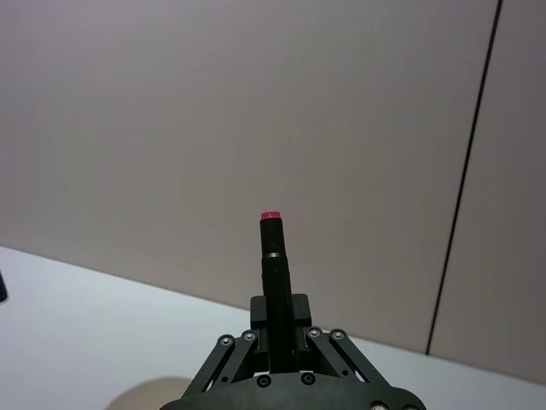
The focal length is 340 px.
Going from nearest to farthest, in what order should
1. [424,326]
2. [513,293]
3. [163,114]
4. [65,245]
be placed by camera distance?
[513,293]
[424,326]
[163,114]
[65,245]

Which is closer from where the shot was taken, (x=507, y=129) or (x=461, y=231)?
(x=507, y=129)

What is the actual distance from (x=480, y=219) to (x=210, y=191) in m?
0.370

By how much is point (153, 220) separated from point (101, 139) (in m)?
0.169

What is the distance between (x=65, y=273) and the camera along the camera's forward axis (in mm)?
649

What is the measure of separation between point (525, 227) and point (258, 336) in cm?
37.1

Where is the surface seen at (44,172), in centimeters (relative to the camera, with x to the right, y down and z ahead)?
(-45.6, -6.5, 67.1)

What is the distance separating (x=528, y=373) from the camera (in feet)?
1.364

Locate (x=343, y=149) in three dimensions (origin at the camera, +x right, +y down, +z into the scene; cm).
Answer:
(9.2, -7.2, 43.0)

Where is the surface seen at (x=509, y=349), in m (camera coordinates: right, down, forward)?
(0.299, 0.181, 0.417)

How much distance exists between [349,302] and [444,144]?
25.1cm

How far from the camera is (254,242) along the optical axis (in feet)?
1.717

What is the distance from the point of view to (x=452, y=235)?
1.339 ft

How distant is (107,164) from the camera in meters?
0.596

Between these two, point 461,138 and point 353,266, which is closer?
point 461,138

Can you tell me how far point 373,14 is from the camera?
375 mm

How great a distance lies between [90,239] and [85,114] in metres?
0.248

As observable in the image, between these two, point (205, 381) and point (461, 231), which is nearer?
point (205, 381)

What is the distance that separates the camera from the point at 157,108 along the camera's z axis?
522 mm

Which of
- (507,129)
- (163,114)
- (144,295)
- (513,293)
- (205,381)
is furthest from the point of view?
(144,295)

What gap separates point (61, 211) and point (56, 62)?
28.8cm

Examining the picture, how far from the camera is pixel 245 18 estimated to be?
431 millimetres

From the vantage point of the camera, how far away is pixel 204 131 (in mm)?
502
